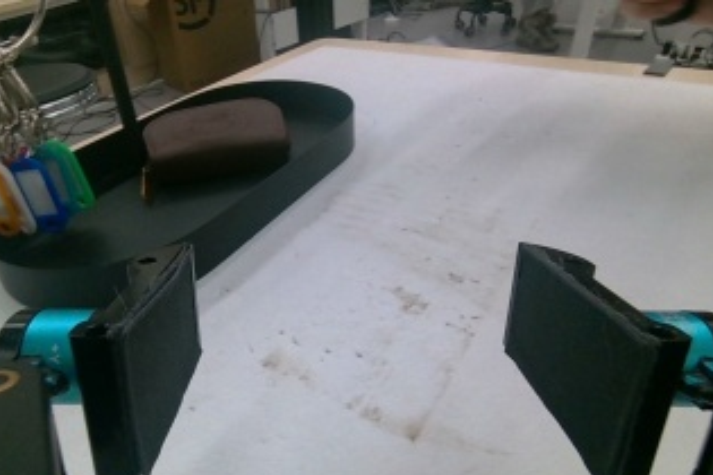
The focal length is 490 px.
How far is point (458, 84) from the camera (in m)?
0.49
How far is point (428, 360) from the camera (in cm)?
21.6
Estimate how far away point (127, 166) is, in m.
0.38
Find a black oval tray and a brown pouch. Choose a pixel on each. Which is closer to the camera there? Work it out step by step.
Black oval tray: at (62, 270), depth: about 23.7 cm
Brown pouch: at (220, 141), depth: about 35.5 cm
Comparison: 23.7 < 35.5
Closer to the camera: black oval tray
